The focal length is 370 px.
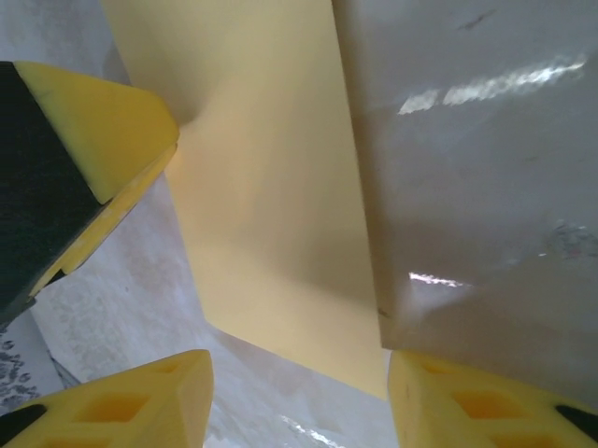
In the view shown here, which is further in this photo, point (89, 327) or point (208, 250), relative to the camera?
point (89, 327)

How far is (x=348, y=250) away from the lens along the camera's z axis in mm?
100

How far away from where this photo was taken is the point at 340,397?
0.124 meters

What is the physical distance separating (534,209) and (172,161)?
0.399 feet

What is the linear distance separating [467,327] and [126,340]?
25.2 cm

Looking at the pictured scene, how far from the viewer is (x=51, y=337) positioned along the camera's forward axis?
488 millimetres

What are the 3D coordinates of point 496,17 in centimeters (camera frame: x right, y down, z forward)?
(3.3, -3.6, 6.2)

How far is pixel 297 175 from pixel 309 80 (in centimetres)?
2.5

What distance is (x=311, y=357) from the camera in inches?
4.99

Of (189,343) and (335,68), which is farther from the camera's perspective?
(189,343)

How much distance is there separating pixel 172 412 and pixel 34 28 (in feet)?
0.694

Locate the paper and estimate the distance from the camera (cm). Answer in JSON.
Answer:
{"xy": [271, 215], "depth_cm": 11.5}

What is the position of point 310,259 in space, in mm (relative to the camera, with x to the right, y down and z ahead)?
(3, 10, 111)

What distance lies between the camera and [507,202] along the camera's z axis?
7.0 cm

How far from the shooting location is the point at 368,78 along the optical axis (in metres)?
0.080

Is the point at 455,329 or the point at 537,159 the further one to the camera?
the point at 455,329

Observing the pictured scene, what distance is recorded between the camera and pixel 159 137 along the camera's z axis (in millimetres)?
90

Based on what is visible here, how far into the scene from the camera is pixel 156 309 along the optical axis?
206 mm
